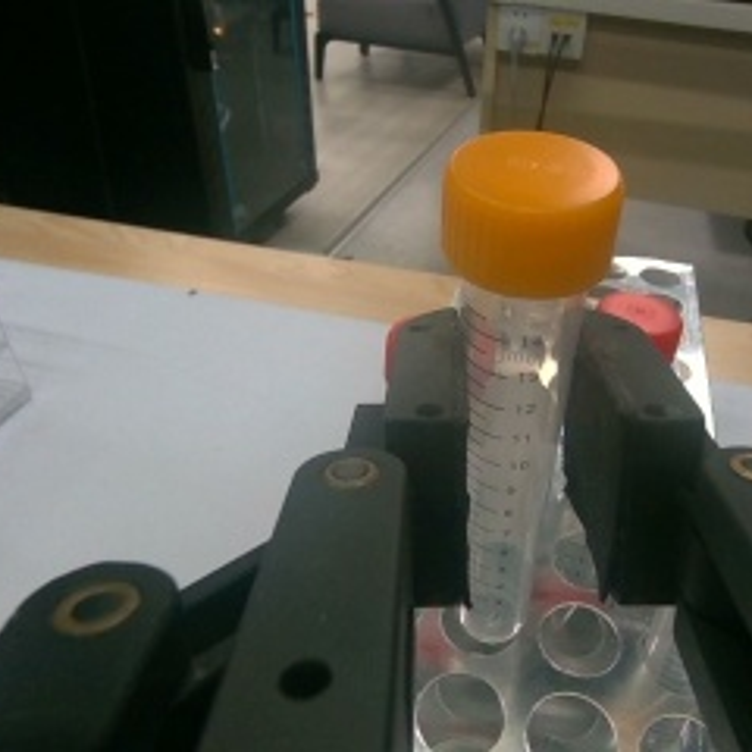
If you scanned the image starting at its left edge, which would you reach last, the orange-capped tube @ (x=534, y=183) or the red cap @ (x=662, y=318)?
The red cap

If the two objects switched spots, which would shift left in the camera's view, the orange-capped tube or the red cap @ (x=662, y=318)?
The red cap

